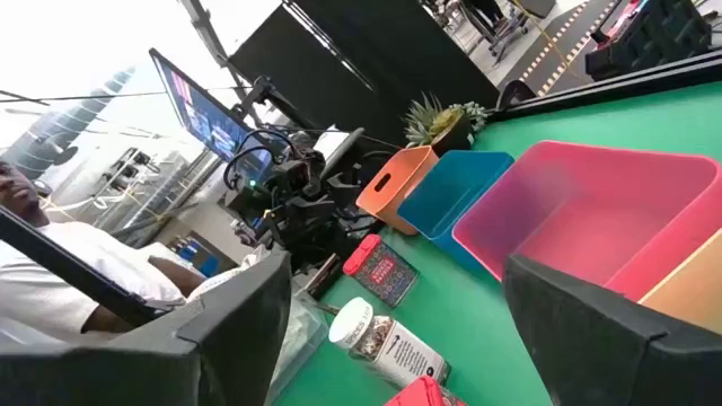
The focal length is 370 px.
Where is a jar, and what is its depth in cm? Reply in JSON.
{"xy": [379, 343], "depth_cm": 30.5}
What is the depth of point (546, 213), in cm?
37.6
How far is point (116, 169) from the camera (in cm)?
353.4
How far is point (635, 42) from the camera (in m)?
1.753
